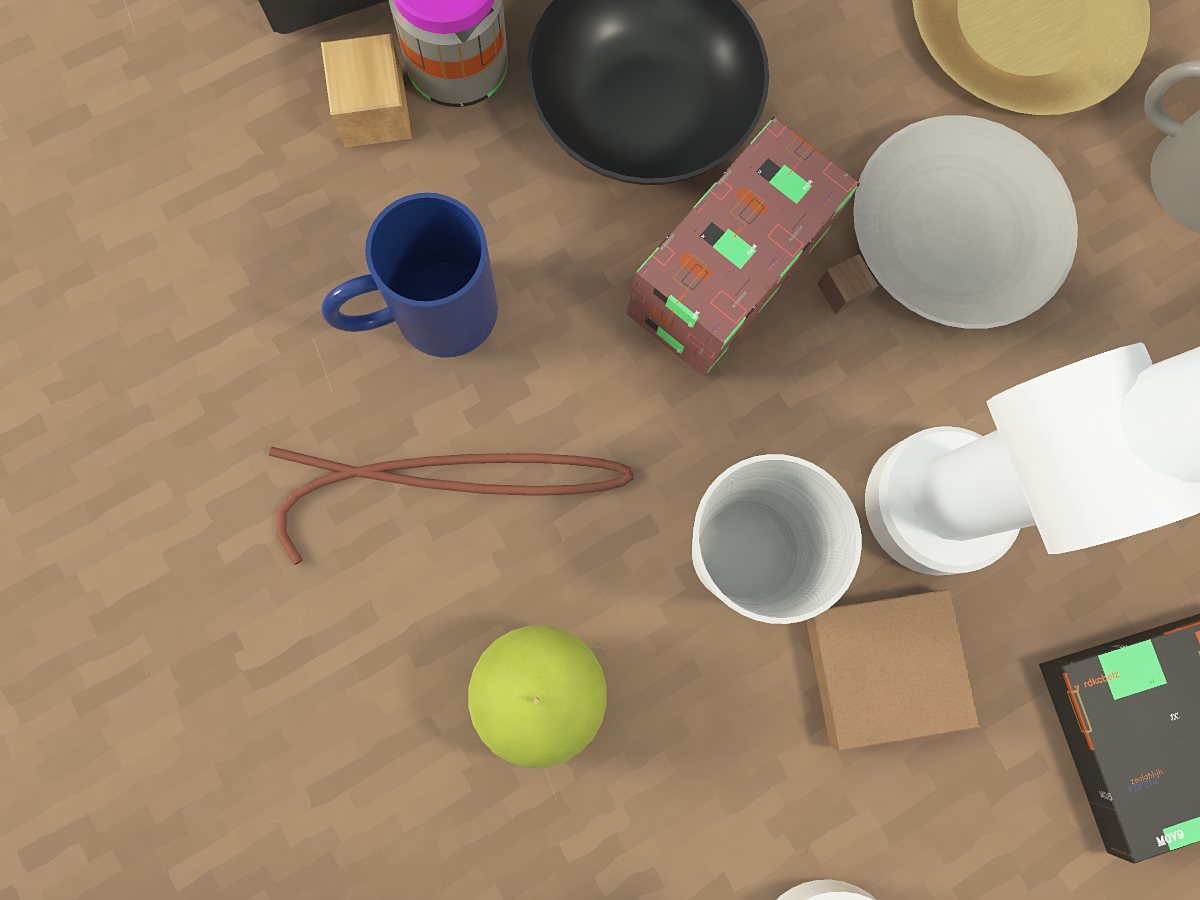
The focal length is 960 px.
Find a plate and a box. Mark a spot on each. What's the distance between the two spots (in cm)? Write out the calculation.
Plate: at (965, 222), depth ≈ 65.0 cm
Box: at (891, 670), depth ≈ 57.5 cm
Gap across the image ≈ 29.5 cm
Depth gap = 65.0 - 57.5 = 7.5 cm
Straight-line distance = √(gap across the image² + depth gap²) = √(29.5² + 7.5²) = 30.4 cm
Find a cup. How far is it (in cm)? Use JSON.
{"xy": [776, 539], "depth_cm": 60.4}
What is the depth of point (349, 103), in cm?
60.3
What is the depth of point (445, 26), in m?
0.566
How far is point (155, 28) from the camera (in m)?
0.655
